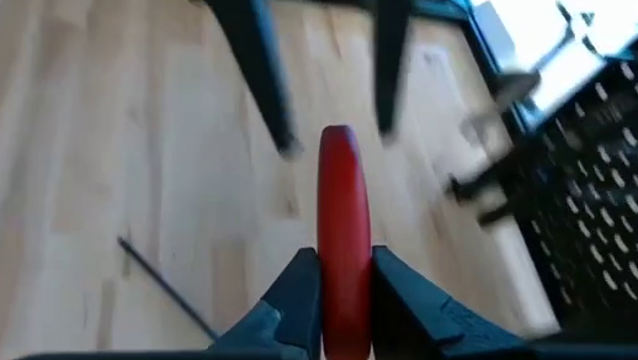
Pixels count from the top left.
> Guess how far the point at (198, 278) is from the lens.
about 33.6 cm
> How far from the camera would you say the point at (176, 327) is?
about 31.1 cm
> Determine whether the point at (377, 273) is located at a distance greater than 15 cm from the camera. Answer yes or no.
no
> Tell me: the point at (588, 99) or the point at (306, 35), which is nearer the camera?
the point at (588, 99)
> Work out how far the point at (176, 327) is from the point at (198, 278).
about 4.4 cm
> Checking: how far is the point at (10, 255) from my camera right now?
about 30.1 cm
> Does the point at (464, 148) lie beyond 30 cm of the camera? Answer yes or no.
yes
